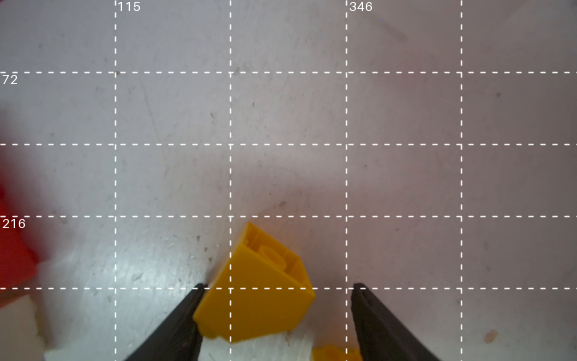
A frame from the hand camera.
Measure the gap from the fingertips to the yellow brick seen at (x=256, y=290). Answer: 3.0 cm
